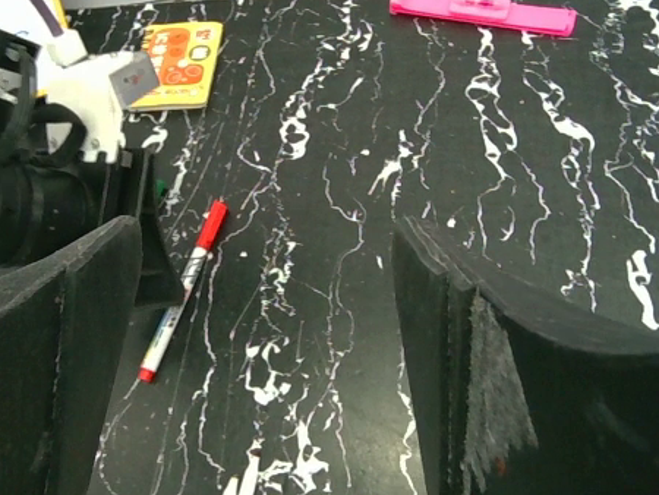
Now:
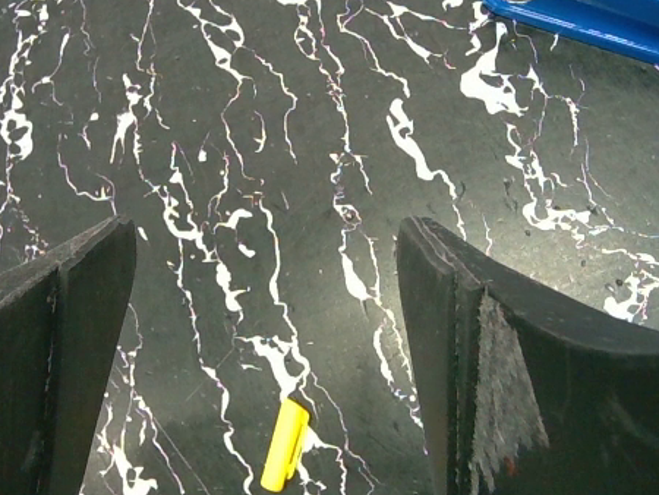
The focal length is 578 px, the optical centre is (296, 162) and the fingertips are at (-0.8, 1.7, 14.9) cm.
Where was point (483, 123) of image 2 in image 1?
out of view
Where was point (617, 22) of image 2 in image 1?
out of view
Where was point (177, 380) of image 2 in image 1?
[374, 392]
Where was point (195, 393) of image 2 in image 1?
[387, 410]
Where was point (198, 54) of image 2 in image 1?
[471, 141]
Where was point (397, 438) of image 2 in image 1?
out of view
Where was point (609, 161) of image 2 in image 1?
out of view
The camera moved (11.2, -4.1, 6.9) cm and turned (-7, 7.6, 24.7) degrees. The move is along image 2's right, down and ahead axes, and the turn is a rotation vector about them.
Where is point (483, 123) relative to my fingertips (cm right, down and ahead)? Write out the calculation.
Match in image 1: out of view, so can't triangulate
Depth by eye ≈ 31.5 cm
Right of the camera = (x - centre x) * depth / focal length = (483 - 296) * 31.5 / 578 = 10.2 cm
Down from the camera = (y - centre y) * depth / focal length = (123 - 162) * 31.5 / 578 = -2.1 cm
Offset = (right, down, depth) - fingertips = (10.2, -2.1, 31.5) - (-0.8, 1.7, 14.9) = (11.0, -3.8, 16.6) cm
Between the fingers? no
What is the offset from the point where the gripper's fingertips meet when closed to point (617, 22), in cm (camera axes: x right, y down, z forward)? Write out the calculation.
Match in image 1: out of view, so can't triangulate
Depth by eye ≈ 30.1 cm
Right of the camera ≈ 16.9 cm
Down from the camera ≈ -7.3 cm
Offset = (right, down, depth) - fingertips = (16.9, -7.3, 30.1) - (-0.8, 1.7, 14.9) = (17.7, -9.0, 15.2) cm
Between the fingers? no
